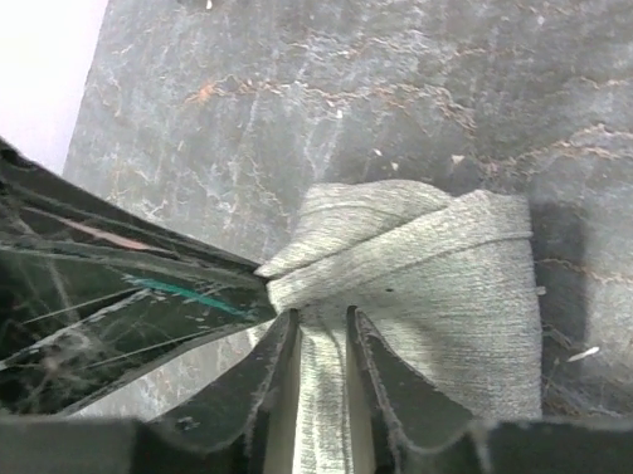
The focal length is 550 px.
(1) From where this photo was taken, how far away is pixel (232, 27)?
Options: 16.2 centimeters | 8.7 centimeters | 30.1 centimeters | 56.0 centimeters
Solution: 30.1 centimeters
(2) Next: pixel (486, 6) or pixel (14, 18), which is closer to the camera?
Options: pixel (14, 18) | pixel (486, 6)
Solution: pixel (486, 6)
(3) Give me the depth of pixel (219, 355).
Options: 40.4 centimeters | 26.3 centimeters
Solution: 26.3 centimeters
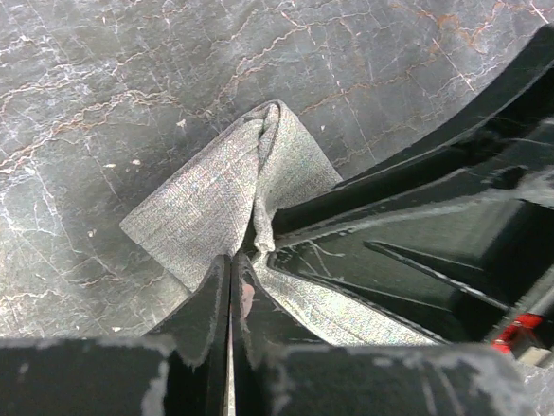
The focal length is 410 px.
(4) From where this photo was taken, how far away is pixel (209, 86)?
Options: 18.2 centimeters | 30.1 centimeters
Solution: 18.2 centimeters
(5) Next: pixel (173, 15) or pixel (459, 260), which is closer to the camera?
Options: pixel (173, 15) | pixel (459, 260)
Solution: pixel (459, 260)
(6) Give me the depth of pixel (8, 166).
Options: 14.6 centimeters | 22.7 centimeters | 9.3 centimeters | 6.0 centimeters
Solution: 14.6 centimeters
